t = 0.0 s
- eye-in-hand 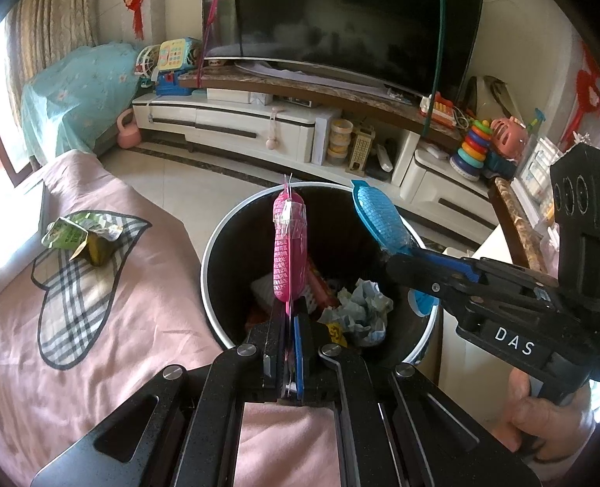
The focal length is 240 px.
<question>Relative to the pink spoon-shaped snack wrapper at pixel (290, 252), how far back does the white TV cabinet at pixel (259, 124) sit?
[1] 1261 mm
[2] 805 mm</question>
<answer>2</answer>
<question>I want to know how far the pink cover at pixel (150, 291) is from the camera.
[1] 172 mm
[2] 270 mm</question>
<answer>1</answer>
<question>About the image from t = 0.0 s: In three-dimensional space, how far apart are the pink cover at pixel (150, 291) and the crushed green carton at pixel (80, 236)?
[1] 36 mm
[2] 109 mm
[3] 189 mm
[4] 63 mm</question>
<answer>2</answer>
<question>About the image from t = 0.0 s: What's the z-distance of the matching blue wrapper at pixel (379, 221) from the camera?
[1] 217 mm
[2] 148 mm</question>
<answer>2</answer>
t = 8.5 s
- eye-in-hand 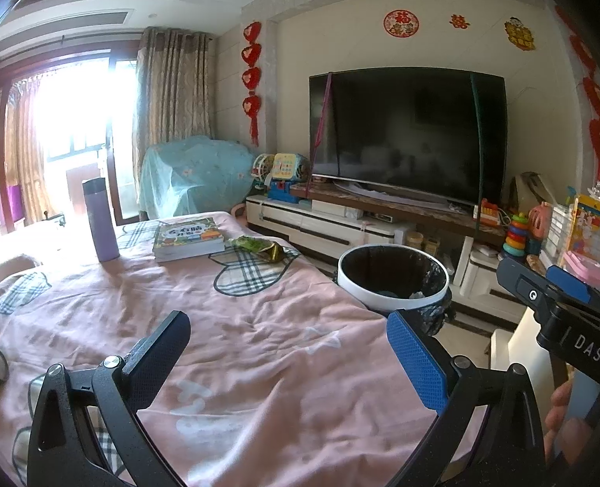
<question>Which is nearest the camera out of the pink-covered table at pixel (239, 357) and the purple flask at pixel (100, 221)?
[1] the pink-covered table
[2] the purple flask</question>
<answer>1</answer>
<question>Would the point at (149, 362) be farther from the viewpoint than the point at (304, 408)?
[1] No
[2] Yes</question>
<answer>1</answer>
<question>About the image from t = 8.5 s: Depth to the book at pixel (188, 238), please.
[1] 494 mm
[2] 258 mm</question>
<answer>1</answer>
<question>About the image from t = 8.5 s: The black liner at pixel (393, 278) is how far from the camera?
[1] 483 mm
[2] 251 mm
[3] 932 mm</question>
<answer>1</answer>
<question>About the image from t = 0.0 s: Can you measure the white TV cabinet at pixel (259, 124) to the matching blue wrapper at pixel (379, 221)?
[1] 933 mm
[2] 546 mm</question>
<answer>1</answer>
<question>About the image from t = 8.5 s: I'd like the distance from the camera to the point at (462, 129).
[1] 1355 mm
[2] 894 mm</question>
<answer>2</answer>
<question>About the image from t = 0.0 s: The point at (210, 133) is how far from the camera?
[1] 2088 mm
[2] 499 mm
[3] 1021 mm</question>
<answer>3</answer>
